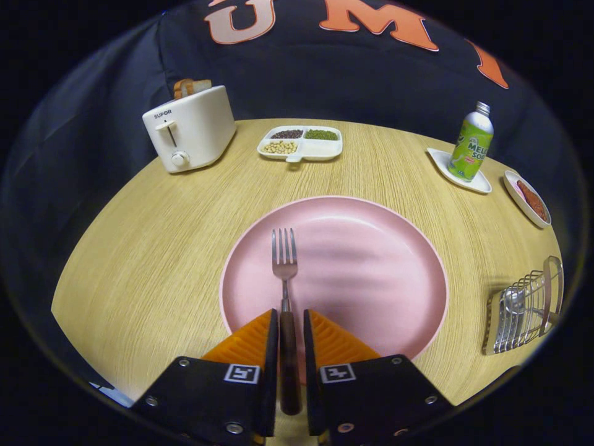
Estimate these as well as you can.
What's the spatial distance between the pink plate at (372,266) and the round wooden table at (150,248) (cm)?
27.7 cm
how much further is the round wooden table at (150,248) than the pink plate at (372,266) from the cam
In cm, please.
3.4 cm
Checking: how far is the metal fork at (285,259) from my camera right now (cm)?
19.4 cm
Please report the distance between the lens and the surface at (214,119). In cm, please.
30.3 cm
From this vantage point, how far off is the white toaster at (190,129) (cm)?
26.5 cm
